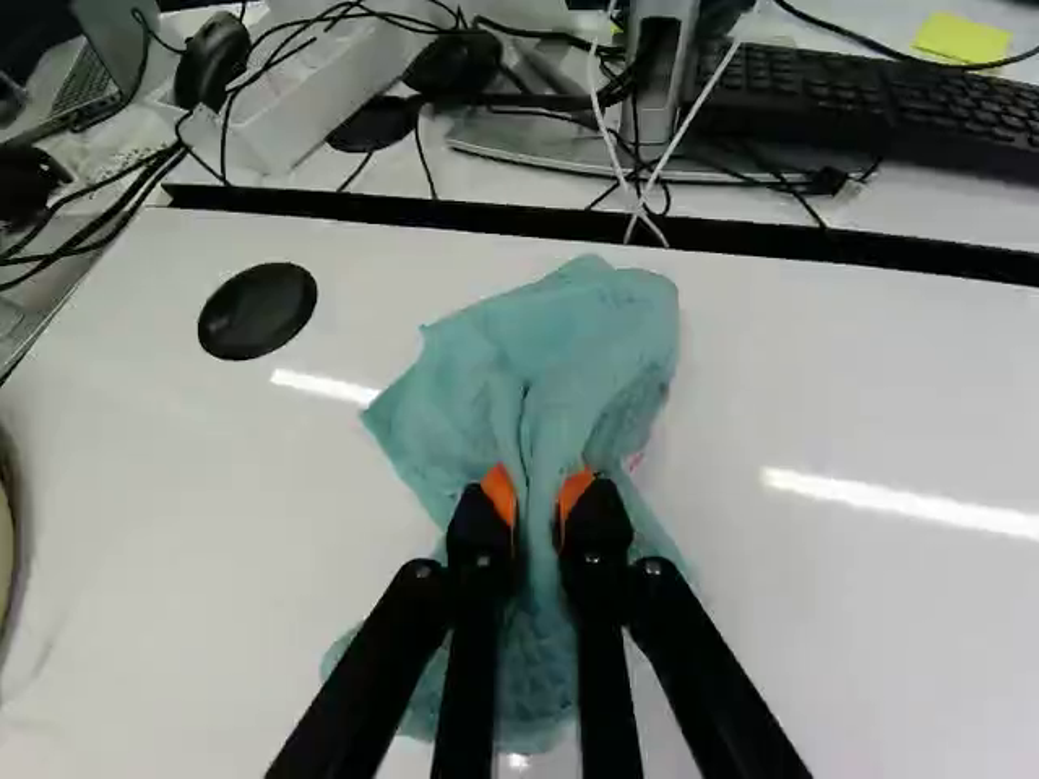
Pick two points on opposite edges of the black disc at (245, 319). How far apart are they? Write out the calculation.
True size ≈ 9.0 cm
Endpoints: (204, 347), (310, 276)
Size in the image = √((310 − 204)² + (347 − 276)²) = 128 px
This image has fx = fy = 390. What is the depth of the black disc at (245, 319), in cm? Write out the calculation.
Depth = focal length × true size / size in the image = 390 × 9.0 / 128 = 27.4 cm
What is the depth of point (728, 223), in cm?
27.9
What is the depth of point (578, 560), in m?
0.115
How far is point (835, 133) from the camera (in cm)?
27.6
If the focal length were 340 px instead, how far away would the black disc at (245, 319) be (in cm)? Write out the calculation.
Depth = focal length × true size / size in the image = 340 × 9.0 / 128 = 23.9 cm
